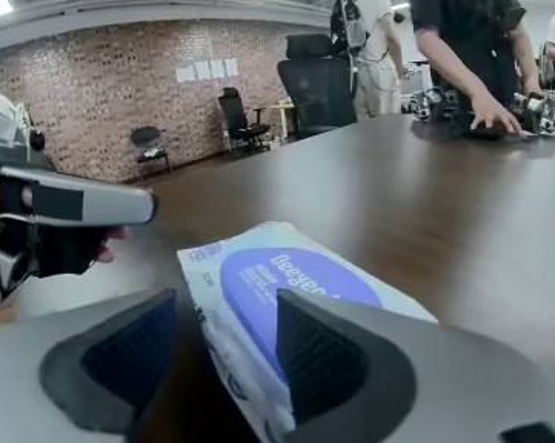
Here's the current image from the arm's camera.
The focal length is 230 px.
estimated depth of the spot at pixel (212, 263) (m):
0.18
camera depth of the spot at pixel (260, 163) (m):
0.48
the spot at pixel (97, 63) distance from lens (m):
2.00
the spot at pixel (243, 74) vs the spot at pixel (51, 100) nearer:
spot at pixel (51, 100)
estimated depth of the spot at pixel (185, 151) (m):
3.37
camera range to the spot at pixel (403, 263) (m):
0.20
